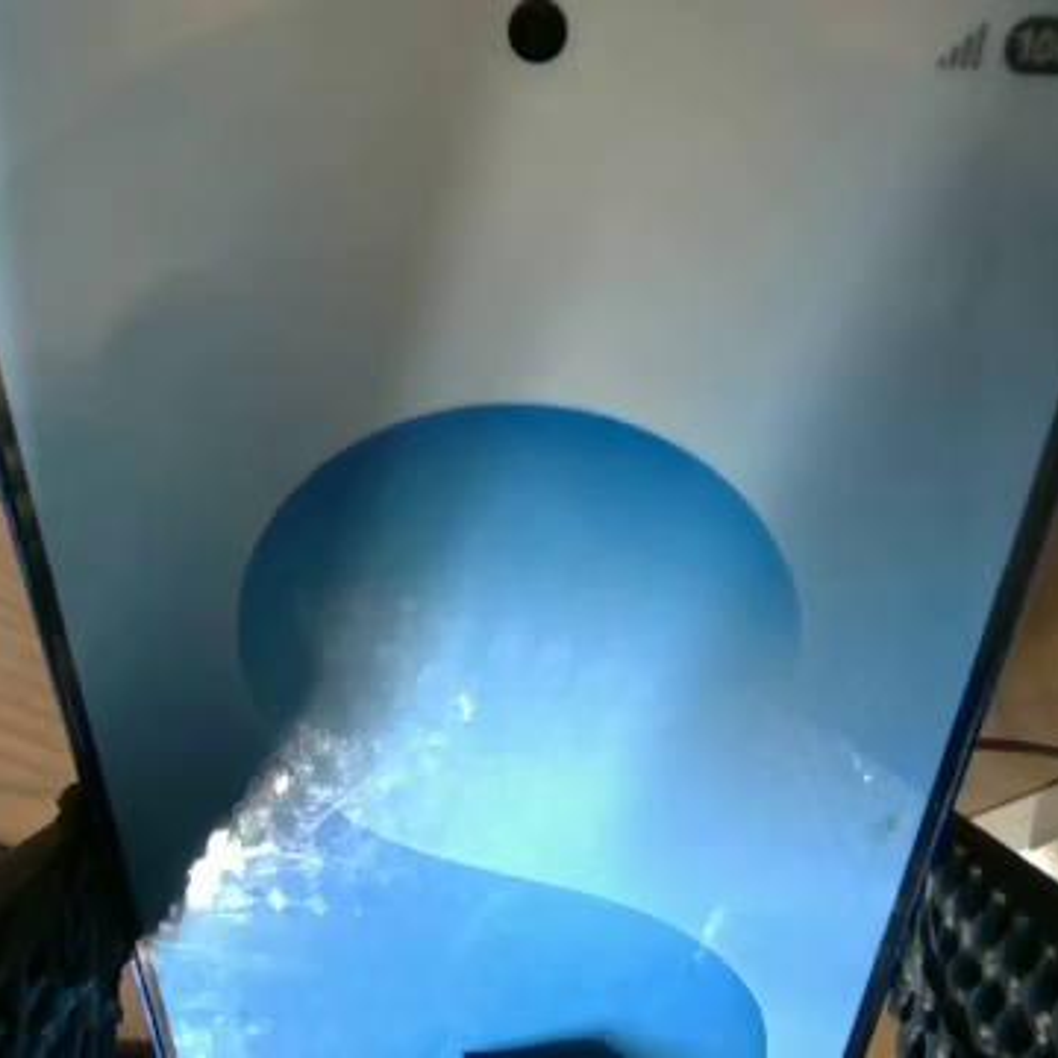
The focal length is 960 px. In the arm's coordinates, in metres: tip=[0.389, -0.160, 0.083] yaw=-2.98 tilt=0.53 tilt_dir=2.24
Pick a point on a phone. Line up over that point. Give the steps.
Phone: pixel (533, 324)
Where the gripper would land: (508, 867)
Offset right in the image ≈ 0.007 m
Offset up in the image ≈ 0.054 m
Image right, in the arm's axes = (cos(yaw), sin(yaw)) = (cos(-2.98), sin(-2.98)) = (-0.987, -0.161)
Image up, in the arm's axes = (-sin(yaw), cos(yaw)) = (0.161, -0.987)
Move = offset right × image right + offset up × image up = 0.007 × (-0.987, -0.161) + 0.054 × (0.161, -0.987) = (0.002, -0.054) m
Target = tip + move = (0.389, -0.160) + (0.002, -0.054) = (0.391, -0.214) m
Distance to move = √(0.002² + (-0.054)²) = 0.054 m
Lined up to begin with (within 0.02 m)? 0.054 ≥ 0.02, so no
